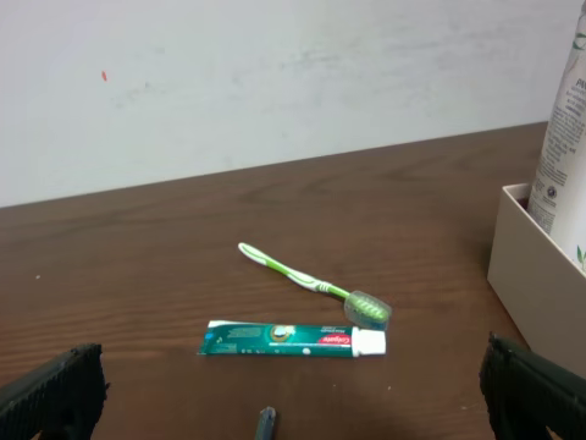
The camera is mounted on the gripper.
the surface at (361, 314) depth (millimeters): 308
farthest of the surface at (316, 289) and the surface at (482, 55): surface at (482, 55)
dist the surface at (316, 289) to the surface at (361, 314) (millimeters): 58
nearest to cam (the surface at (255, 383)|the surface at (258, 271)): surface at (255, 383)
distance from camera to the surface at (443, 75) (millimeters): 572
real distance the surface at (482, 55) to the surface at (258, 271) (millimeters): 447
